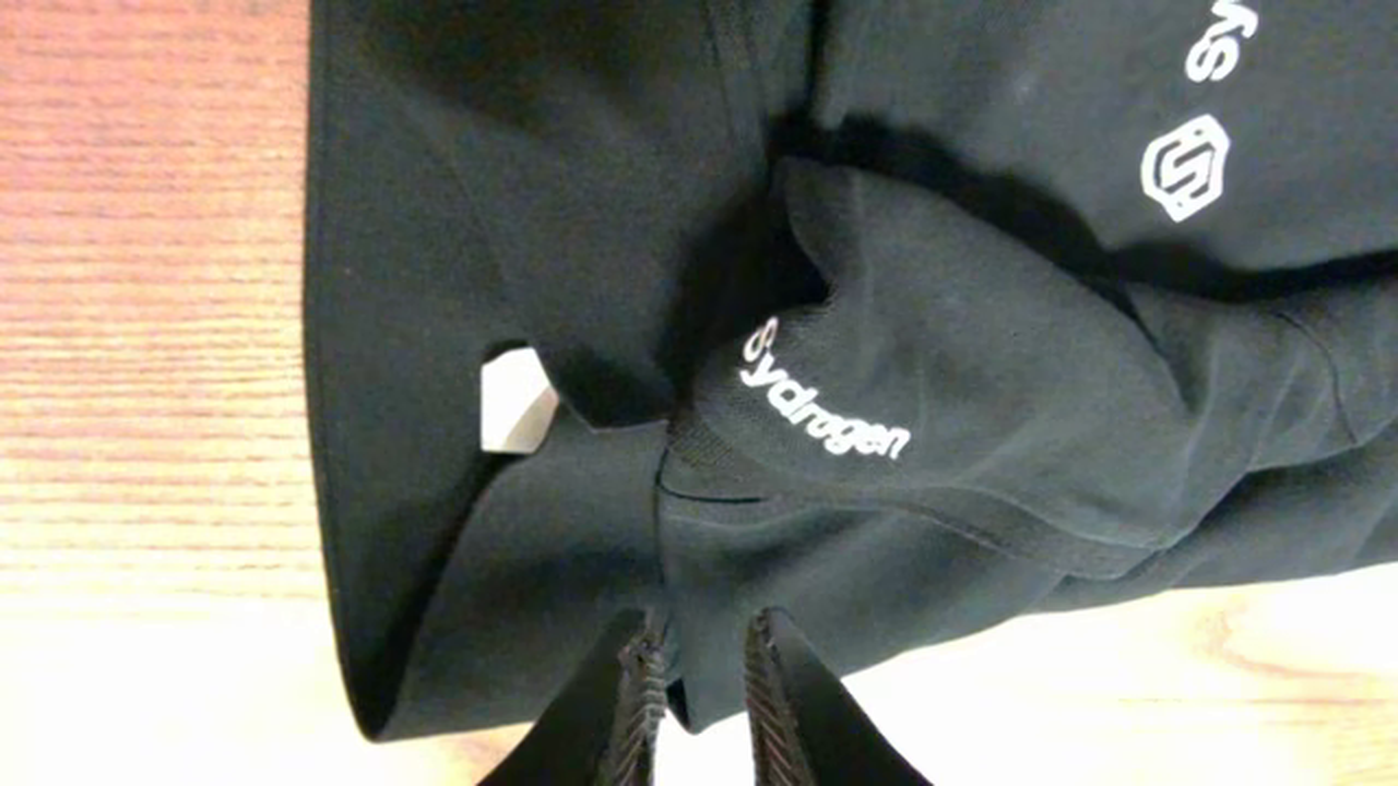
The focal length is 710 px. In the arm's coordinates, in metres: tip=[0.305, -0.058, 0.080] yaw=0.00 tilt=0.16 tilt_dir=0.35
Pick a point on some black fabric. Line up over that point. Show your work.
Black fabric: at (628, 177)
Going straight down, the gripper lands at: (650, 402)
Error right in the image ≈ -0.004 m
Error up in the image ≈ 0.051 m
Image right, in the arm's axes = (cos(yaw), sin(yaw)) = (cos(0.00), sin(0.00)) = (1.000, 0.000)
Image up, in the arm's axes = (-sin(yaw), cos(yaw)) = (0.000, 1.000)
Move = error right × image right + error up × image up = -0.004 × (1.000, 0.000) + 0.051 × (0.000, 1.000) = (-0.004, 0.051) m
Goal = tip + move = (0.305, -0.058) + (-0.004, 0.051) = (0.301, -0.007) m
Length of the move = √((-0.004)² + 0.051²) = 0.051 m
Lined up before the move (within 0.02 m)? 0.051 ≥ 0.02, so no
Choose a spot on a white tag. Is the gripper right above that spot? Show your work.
White tag: at (516, 391)
Going straight down, the gripper lands at: (650, 402)
Error right in the image ≈ -0.032 m
Error up in the image ≈ 0.001 m
Image right, in the arm's axes = (cos(yaw), sin(yaw)) = (cos(0.00), sin(0.00)) = (1.000, 0.000)
Image up, in the arm's axes = (-sin(yaw), cos(yaw)) = (0.000, 1.000)
Move = error right × image right + error up × image up = -0.032 × (1.000, 0.000) + 0.001 × (0.000, 1.000) = (-0.032, 0.001) m
Goal = tip + move = (0.305, -0.058) + (-0.032, 0.001) = (0.273, -0.057) m
Length of the move = √((-0.032)² + 0.001²) = 0.032 m
Lined up (within 0.02 m)? 0.032 ≥ 0.02, so no
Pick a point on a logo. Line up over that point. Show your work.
Logo: at (1182, 164)
Going straight down, the gripper lands at: (650, 402)
Error right in the image ≈ 0.129 m
Error up in the image ≈ 0.054 m
Image right, in the arm's axes = (cos(yaw), sin(yaw)) = (cos(0.00), sin(0.00)) = (1.000, 0.000)
Image up, in the arm's axes = (-sin(yaw), cos(yaw)) = (0.000, 1.000)
Move = error right × image right + error up × image up = 0.129 × (1.000, 0.000) + 0.054 × (0.000, 1.000) = (0.129, 0.054) m
Goal = tip + move = (0.305, -0.058) + (0.129, 0.054) = (0.434, -0.004) m
Length of the move = √(0.129² + 0.054²) = 0.140 m
Lined up before the move (within 0.02 m)? 0.140 ≥ 0.02, so no
